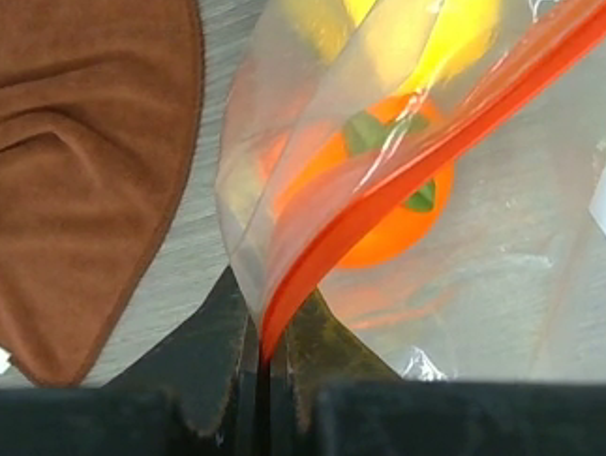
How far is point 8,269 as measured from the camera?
0.400m

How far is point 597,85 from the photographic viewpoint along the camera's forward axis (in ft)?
1.109

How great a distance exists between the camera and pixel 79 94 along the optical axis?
0.368 m

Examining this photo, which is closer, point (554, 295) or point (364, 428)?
point (364, 428)

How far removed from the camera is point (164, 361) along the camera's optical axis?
9.1 cm

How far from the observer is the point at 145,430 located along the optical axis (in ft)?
0.117

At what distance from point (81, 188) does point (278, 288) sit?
0.972 ft

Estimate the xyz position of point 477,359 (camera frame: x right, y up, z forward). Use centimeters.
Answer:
(8.8, -6.6, 38.2)

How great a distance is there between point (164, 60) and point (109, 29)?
0.032m

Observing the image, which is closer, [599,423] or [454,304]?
[599,423]

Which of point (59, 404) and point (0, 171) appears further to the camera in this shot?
point (0, 171)

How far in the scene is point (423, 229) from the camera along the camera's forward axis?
0.367 m

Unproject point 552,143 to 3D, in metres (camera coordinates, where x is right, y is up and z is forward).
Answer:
(0.118, 0.040, 0.349)

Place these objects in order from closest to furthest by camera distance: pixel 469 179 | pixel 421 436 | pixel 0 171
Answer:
pixel 421 436, pixel 469 179, pixel 0 171

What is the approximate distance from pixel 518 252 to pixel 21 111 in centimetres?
26.1

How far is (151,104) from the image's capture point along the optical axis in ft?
1.207

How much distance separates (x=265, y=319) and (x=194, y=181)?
0.919ft

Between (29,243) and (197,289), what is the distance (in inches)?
3.78

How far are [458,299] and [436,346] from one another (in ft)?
0.089

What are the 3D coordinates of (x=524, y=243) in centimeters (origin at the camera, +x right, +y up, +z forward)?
(10.9, -0.7, 36.7)

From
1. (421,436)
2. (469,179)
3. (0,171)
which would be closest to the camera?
(421,436)

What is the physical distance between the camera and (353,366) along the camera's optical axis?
8.9cm

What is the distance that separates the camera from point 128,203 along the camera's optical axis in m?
0.381
